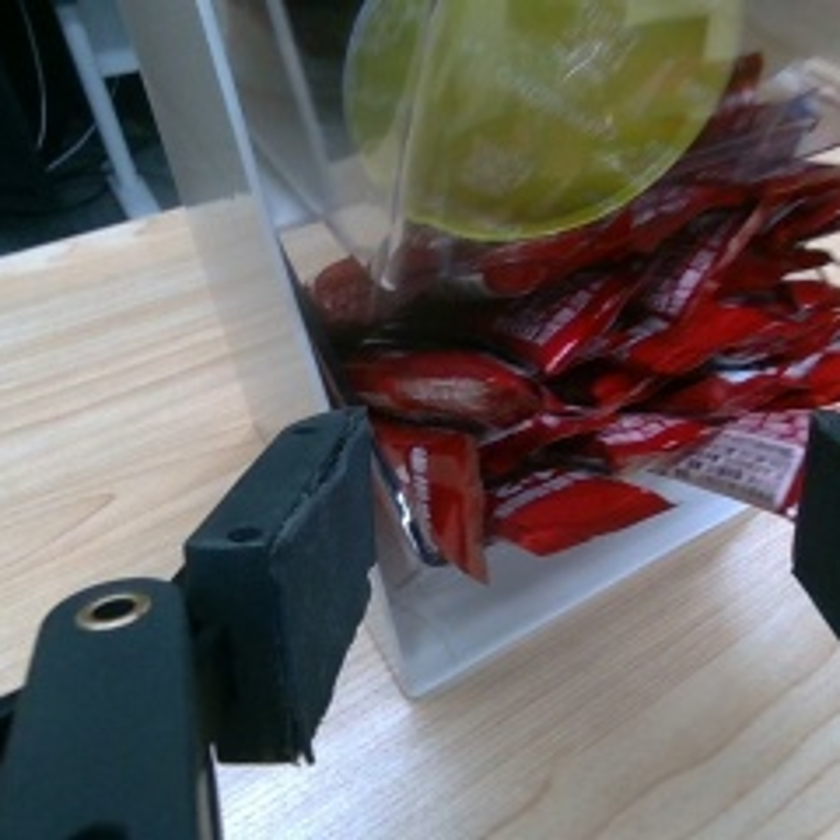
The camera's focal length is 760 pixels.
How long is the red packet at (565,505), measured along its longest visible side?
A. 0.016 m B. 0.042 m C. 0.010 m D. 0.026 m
D

